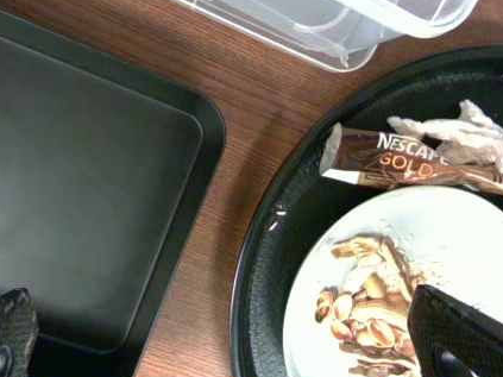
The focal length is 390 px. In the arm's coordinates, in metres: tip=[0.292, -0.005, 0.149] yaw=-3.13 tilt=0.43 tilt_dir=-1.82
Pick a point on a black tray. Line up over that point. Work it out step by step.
Black tray: at (32, 154)
Spot straight below the gripper: (196, 215)
Gap right in the image: about -0.102 m
Gap up in the image: about 0.037 m
Image right, in the arm's axes = (cos(yaw), sin(yaw)) = (cos(-3.13), sin(-3.13)) = (-1.000, -0.012)
Image up, in the arm's axes = (-sin(yaw), cos(yaw)) = (0.012, -1.000)
Move = gap right * image right + gap up * image up = -0.102 * (-1.000, -0.012) + 0.037 * (0.012, -1.000) = (0.102, -0.036) m
Goal = tip + move = (0.292, -0.005) + (0.102, -0.036) = (0.394, -0.041) m
Length of the move = sqrt(0.102^2 + (-0.036)^2) = 0.108 m
Lined up before the move (within 0.02 m)? 0.108 >= 0.02, so no
